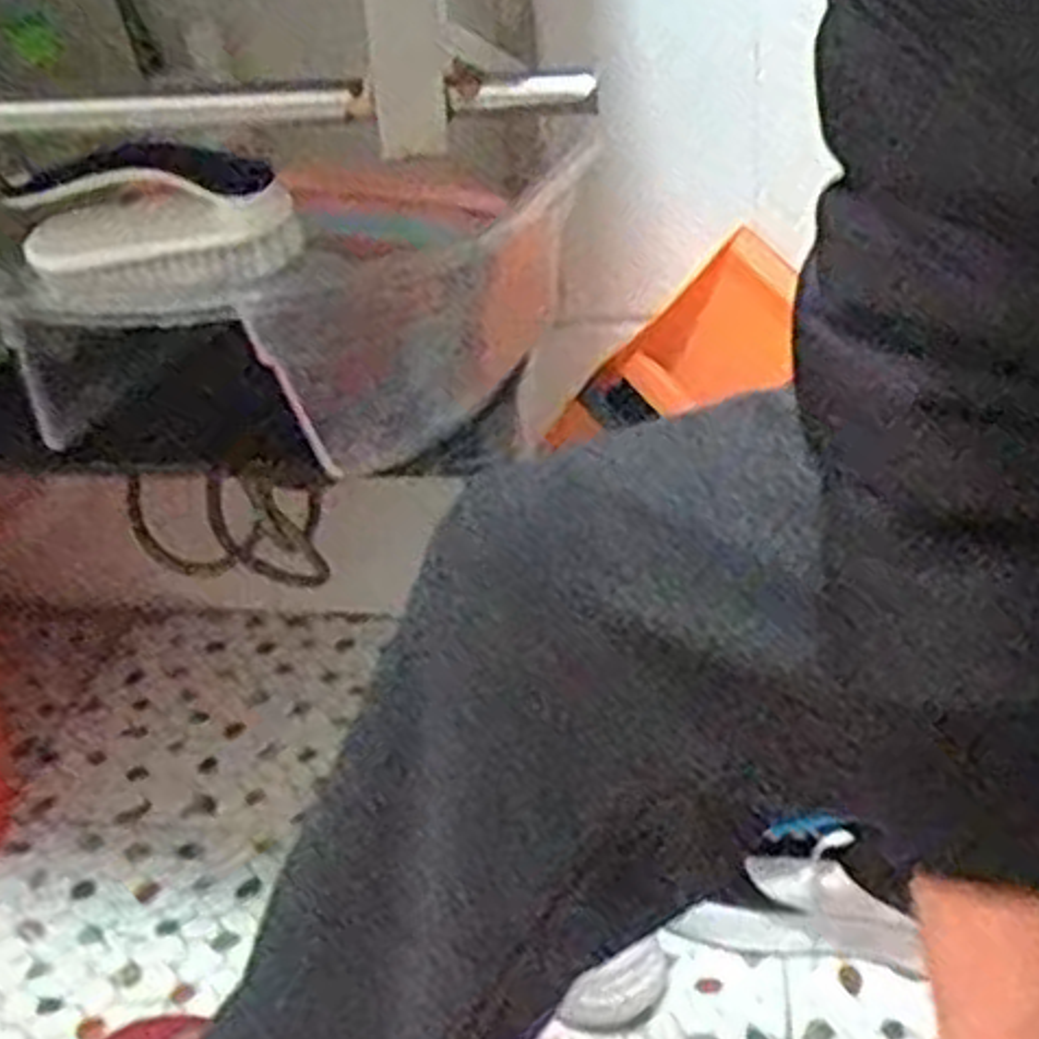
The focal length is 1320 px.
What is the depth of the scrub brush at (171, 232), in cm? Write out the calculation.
Edges: (20, 251), (299, 218)
True size across the line of sight ≈ 13.6 cm
Apparent size = √((299 - 20)² + (251 - 218)²) = 281 px
Distance from the camera = focal length · true size / apparent size = 1320 · 13.6 / 281 = 63.9 cm
